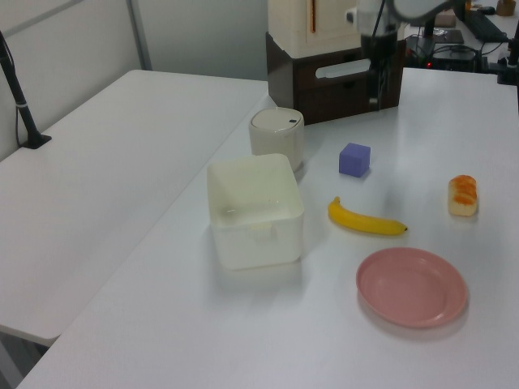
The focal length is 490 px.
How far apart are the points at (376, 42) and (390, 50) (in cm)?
3.3
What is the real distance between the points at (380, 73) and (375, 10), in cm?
13.8
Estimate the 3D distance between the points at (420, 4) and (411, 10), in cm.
1.8
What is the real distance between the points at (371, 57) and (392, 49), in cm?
4.6
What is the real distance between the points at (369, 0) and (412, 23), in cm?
11.8
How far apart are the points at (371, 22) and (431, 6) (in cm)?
16.0
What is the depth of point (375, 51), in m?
1.024
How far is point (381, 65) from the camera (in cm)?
104.4
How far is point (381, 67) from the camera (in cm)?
104.7
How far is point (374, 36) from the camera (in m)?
1.012
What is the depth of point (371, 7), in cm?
96.6
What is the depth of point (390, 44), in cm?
101.6
